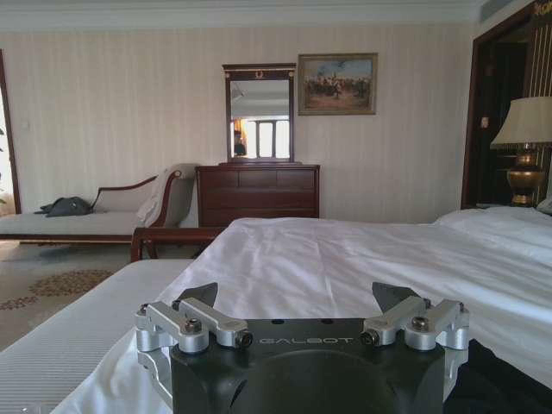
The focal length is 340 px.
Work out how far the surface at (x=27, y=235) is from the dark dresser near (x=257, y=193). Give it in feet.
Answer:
6.8 feet
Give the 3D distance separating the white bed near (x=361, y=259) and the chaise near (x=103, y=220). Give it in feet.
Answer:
8.9 feet
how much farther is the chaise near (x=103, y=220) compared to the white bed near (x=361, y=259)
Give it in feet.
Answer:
6.6 feet
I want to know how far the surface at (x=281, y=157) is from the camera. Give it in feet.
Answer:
11.6 feet
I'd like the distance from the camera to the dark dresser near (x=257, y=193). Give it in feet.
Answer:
10.3 feet
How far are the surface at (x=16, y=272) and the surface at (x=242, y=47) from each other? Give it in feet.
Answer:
9.5 feet
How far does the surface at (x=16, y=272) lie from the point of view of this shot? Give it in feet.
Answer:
9.4 feet
